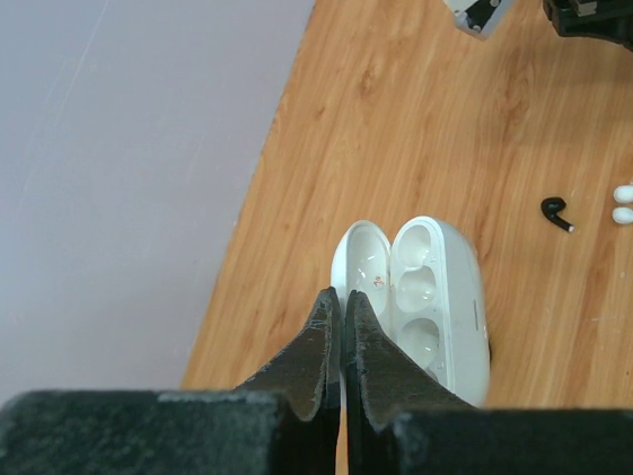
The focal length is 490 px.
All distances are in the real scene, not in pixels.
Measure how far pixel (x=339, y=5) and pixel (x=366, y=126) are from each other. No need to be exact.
approx. 22 cm
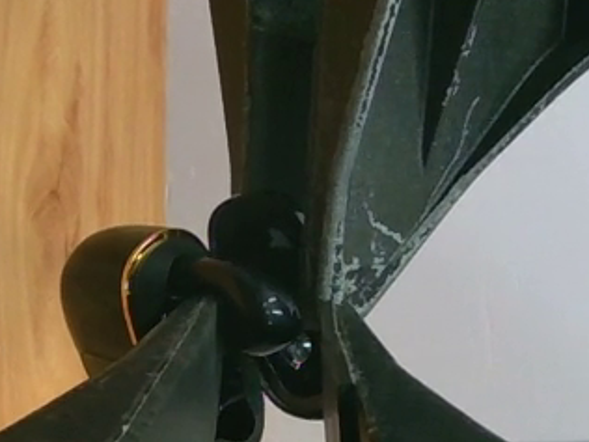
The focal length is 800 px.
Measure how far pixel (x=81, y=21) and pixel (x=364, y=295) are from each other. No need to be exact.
approx. 41 cm
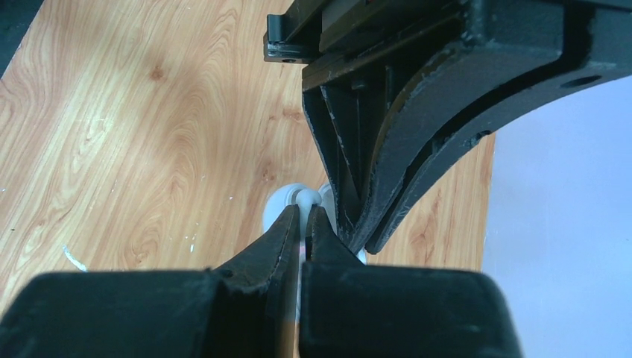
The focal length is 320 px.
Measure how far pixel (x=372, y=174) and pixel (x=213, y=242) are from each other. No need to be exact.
approx. 30 cm
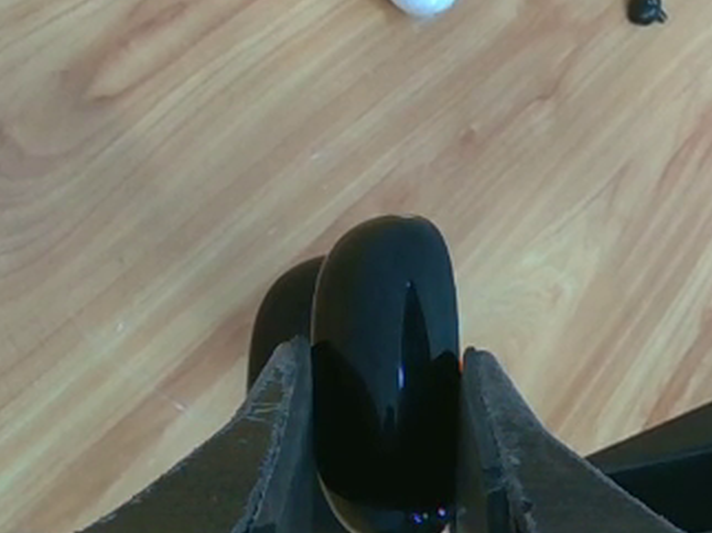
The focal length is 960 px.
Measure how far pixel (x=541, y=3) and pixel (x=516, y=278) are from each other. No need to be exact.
approx. 13 cm
